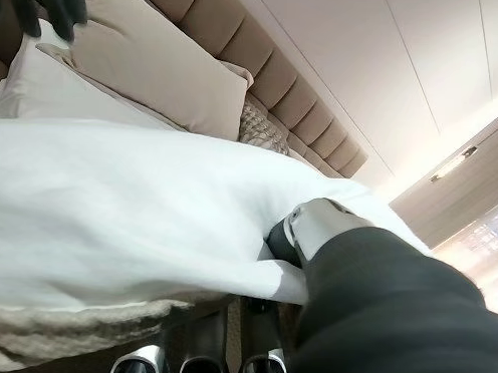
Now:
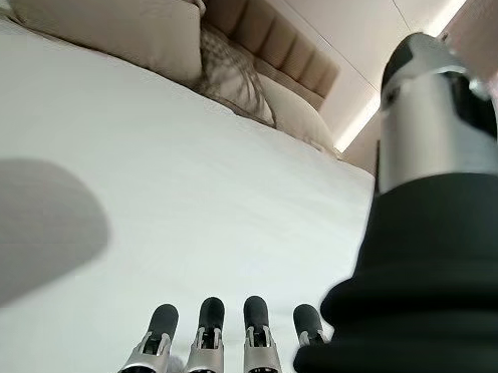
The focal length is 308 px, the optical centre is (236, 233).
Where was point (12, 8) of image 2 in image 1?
[69, 51]
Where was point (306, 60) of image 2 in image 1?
[338, 143]
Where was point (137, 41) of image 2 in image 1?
[182, 103]
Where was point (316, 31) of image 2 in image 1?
[351, 119]
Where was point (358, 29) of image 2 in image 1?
[391, 125]
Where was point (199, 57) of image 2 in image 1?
[238, 126]
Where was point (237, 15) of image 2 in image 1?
[281, 93]
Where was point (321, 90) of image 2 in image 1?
[346, 172]
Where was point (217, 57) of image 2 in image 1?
[254, 129]
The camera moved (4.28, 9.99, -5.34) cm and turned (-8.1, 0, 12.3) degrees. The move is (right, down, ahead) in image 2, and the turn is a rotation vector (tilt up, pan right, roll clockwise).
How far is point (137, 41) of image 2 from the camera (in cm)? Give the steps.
Match in image 1: (182, 103)
Lens distortion: small
Without the rotation = (182, 103) rotated by (8.1, 0, -12.3) degrees = (145, 64)
Parallax in y = 64 - 41 = 23 px
Pixels from centre = 64 - 233 = -169 px
Depth = (focal length * move down - pixels from centre * move ahead) / parallax = (308 * 9.99 - (-169) * (-5.34)) / 23 = (3076.92 - 902.46) / 23 = 2174.46 / 23 = 94.5 cm
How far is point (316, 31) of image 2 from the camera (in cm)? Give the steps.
Match in image 1: (351, 119)
Lens distortion: small
Without the rotation = (351, 119) rotated by (8.1, 0, -12.3) degrees = (326, 42)
Parallax in y = 42 - 31 = 11 px
Pixels from centre = 42 - 233 = -191 px
Depth = (focal length * move down - pixels from centre * move ahead) / parallax = (308 * 9.99 - (-191) * (-5.34)) / 11 = (3076.92 - 1019.94) / 11 = 2056.98 / 11 = 187.0 cm
